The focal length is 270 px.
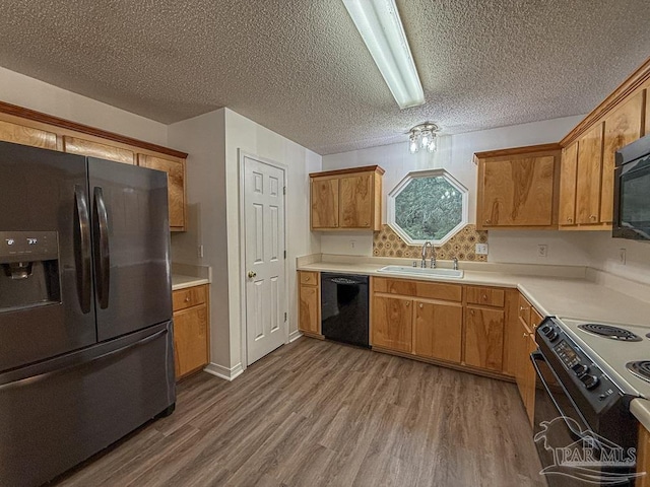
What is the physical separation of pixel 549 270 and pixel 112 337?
364 centimetres

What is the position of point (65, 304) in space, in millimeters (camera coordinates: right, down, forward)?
(-1371, 325, 1434)

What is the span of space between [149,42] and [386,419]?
112 inches

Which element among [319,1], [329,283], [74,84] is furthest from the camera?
[329,283]

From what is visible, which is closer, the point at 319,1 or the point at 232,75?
the point at 319,1

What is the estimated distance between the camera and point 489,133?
2.92 m

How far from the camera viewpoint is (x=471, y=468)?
1.55m

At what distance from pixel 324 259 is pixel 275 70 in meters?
2.59

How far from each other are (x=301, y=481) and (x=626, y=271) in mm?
2644

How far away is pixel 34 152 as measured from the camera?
1344 mm

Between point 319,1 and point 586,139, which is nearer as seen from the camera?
point 319,1

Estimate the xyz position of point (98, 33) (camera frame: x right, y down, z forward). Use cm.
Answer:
(-123, -113, 147)

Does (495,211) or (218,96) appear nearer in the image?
(218,96)

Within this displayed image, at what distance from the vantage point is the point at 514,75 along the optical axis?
6.16 feet

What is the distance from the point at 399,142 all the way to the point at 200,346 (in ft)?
10.4

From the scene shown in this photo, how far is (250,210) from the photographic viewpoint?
2691 mm

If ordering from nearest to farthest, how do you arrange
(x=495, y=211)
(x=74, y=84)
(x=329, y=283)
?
(x=74, y=84) < (x=495, y=211) < (x=329, y=283)

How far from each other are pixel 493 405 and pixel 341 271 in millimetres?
1783

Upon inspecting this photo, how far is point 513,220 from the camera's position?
260cm

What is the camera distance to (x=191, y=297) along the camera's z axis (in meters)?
2.40

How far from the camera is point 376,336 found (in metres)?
2.98

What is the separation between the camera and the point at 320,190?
3.63 metres

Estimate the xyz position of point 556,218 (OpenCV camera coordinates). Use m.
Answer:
(2.07, -0.22, 2.43)
